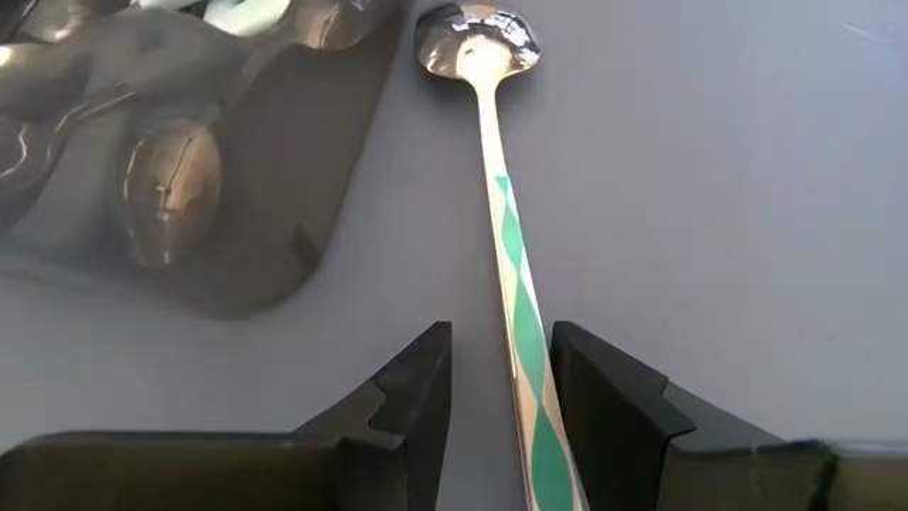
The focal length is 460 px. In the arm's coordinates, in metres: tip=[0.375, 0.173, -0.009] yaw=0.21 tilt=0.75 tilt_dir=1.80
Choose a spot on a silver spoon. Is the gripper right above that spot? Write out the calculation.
Silver spoon: at (501, 226)
Where the gripper would land: (500, 340)
Error right in the image ≈ 0.000 m
Error up in the image ≈ 0.025 m
Image right, in the arm's axes = (cos(yaw), sin(yaw)) = (cos(0.21), sin(0.21)) = (0.978, 0.208)
Image up, in the arm's axes = (-sin(yaw), cos(yaw)) = (-0.208, 0.978)
Move = error right · image right + error up · image up = 0.000 · (0.978, 0.208) + 0.025 · (-0.208, 0.978) = (-0.005, 0.024) m
Goal = tip + move = (0.375, 0.173) + (-0.005, 0.024) = (0.370, 0.197) m
Length of the move = √((-0.005)² + 0.024²) = 0.025 m
Lined up (within 0.02 m)? 0.025 ≥ 0.02, so no
